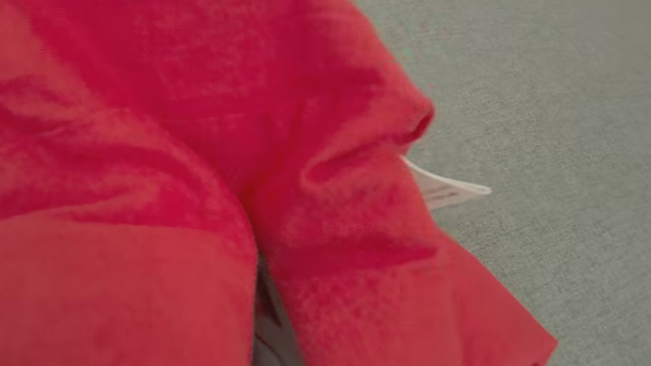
### Estimate the distance between the camera and the spot at pixel (565,59). (in mm)
262 mm

### Estimate the distance between the camera and the spot at pixel (545,67). (in mm)
253 mm

### How far does the spot at pixel (447,48) lie from the point of view of this shot (mm)?
239 mm

### Does the spot at pixel (556,287) sit beyond the 300 mm mark from the camera? Write 1 for yes and 0 for no.
0

### For this image, determine the depth of the spot at pixel (646,100). (in mm)
261 mm

### From where this photo was taken, how far away is the spot at pixel (582,69) (mm)?
262 mm

### how far is the spot at pixel (447,48) from the spot at pixel (582,69) in real life
(in mm)
81 mm

